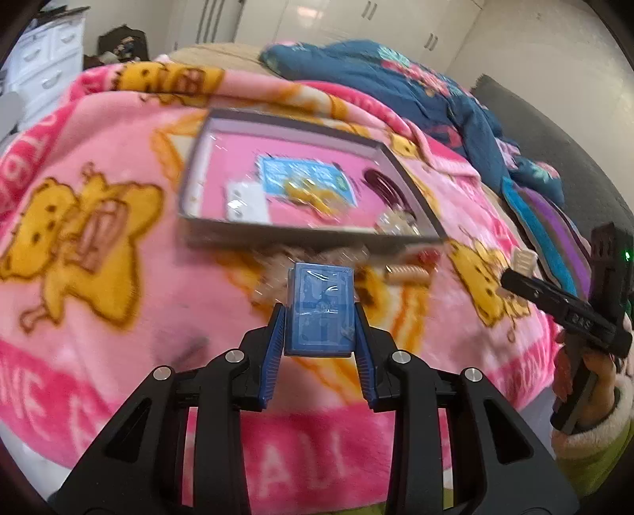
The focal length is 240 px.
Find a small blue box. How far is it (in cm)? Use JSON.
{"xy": [320, 313], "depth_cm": 10.1}
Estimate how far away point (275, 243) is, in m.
0.206
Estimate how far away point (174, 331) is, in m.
0.146
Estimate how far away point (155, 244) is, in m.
0.182
